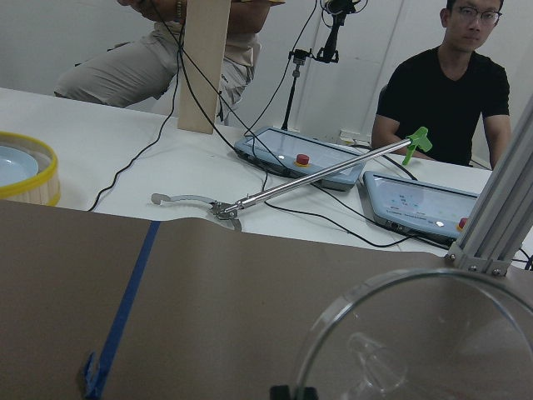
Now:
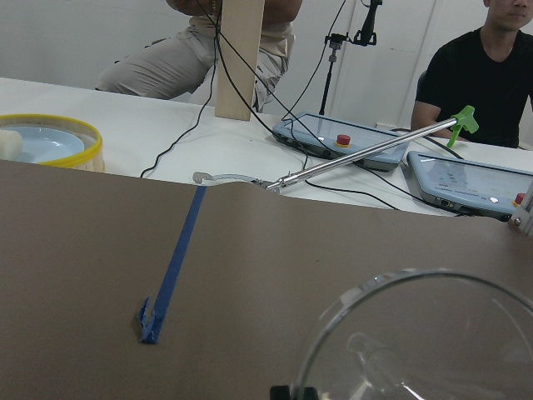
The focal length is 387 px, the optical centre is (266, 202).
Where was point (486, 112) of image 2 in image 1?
[442, 126]
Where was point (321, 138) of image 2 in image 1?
[281, 157]
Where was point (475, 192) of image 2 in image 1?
[423, 215]
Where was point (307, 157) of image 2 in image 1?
[267, 175]
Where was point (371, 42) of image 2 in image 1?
[333, 59]
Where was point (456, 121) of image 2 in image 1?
[411, 141]
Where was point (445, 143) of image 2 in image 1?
[401, 161]
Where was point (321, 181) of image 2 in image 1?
[280, 201]
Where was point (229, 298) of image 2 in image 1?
[174, 348]
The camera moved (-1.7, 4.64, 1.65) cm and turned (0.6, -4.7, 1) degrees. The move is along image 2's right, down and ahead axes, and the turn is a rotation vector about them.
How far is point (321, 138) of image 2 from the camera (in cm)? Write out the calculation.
In image 1: (281, 157)
Lens distortion: small
With the camera's turn undone = (281, 157) rotated by (-0.6, 4.7, -1) degrees = (312, 160)
Shift in y = 160 - 138 = 22 px
Pixels from centre = 160 - 202 = -42 px
Depth = (focal length × move down - pixels from centre × move ahead) / shift = (387 × 4.64 - (-42) × 1.65) / 22 = (1795.68 - (-69.3)) / 22 = 1864.98 / 22 = 84.8 cm
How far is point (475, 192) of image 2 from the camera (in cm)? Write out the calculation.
In image 1: (423, 215)
Lens distortion: small
With the camera's turn undone = (423, 215) rotated by (-0.6, 4.7, -1) degrees = (462, 217)
Shift in y = 217 - 192 = 25 px
Pixels from centre = 217 - 202 = 15 px
Depth = (focal length × move down - pixels from centre × move ahead) / shift = (387 × 4.64 - 15 × 1.65) / 25 = (1795.68 - 24.75) / 25 = 1770.93 / 25 = 70.8 cm
